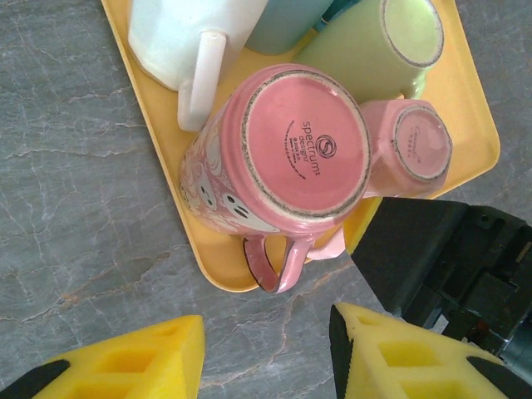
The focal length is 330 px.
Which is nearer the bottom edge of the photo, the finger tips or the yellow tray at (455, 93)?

the finger tips

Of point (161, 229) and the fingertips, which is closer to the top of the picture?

point (161, 229)

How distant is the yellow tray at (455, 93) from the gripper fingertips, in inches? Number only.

15.7

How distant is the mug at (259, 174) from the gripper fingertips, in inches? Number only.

2.7

